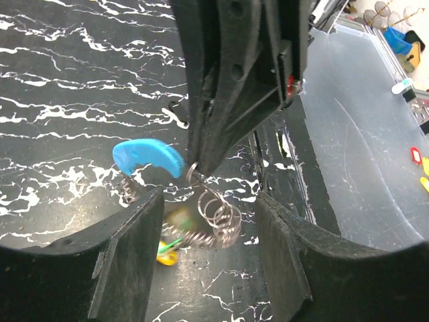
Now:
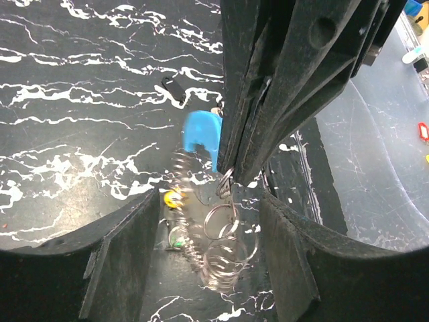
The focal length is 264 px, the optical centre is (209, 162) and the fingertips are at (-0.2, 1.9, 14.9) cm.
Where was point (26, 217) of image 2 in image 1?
[41, 220]
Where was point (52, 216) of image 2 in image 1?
[64, 221]
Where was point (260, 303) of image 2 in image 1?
[259, 313]
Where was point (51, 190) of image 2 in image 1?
[65, 198]
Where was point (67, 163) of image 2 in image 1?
[80, 174]
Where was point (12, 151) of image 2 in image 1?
[32, 162]
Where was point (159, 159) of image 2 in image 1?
[165, 173]
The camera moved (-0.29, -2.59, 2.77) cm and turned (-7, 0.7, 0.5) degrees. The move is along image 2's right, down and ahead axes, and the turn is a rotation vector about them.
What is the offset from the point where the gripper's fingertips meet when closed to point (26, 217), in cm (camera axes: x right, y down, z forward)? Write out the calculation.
Match in image 1: (41, 220)
Lens distortion: small
With the camera's turn undone = (41, 220) rotated by (7, -0.7, -0.5) degrees = (40, 189)
Parallax in y = 189 − 217 = -28 px
Pixels from centre = 189 − 162 = 27 px
Depth = (focal length × move down − pixels from centre × move ahead) / parallax = (264 × (-2.59) − 27 × 2.77) / (-28) = (-683.76 − 74.79) / (-28) = -758.55 / (-28) = 27.1 cm
Right of the camera ≈ -19.1 cm
Down from the camera ≈ 5.6 cm
Offset = (right, down, depth) − fingertips = (-19.1, 5.6, 27.1) − (-0.2, 1.9, 14.9) = (-18.9, 3.7, 12.2) cm
Would the fingertips close on that exact spot? no
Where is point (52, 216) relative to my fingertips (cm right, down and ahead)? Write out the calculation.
Match in image 1: (64, 221)
Lens distortion: small
With the camera's turn undone = (64, 221) rotated by (7, -0.7, -0.5) degrees = (63, 189)
Parallax in y = 189 − 216 = -27 px
Pixels from centre = 189 − 162 = 27 px
Depth = (focal length × move down − pixels from centre × move ahead) / parallax = (264 × (-2.59) − 27 × 2.77) / (-27) = (-683.76 − 74.79) / (-27) = -758.55 / (-27) = 28.1 cm
Right of the camera ≈ -16.9 cm
Down from the camera ≈ 5.8 cm
Offset = (right, down, depth) − fingertips = (-16.9, 5.8, 28.1) − (-0.2, 1.9, 14.9) = (-16.7, 3.9, 13.2) cm
Would the fingertips close on that exact spot? no
